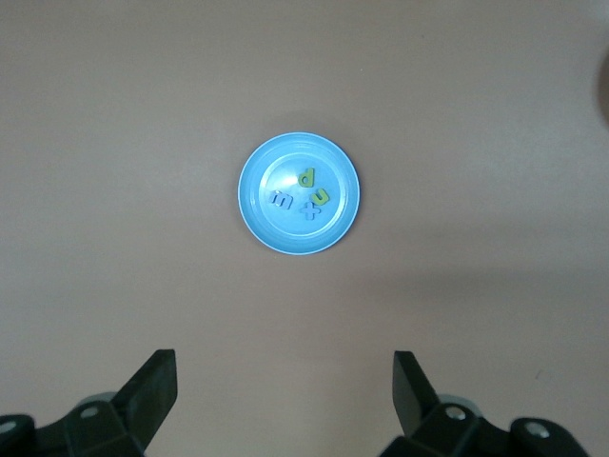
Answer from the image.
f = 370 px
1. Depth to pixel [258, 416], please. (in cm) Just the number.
66.9
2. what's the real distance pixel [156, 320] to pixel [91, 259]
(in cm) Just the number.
15.9
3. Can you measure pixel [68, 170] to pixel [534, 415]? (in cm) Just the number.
92.3
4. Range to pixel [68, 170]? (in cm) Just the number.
64.2
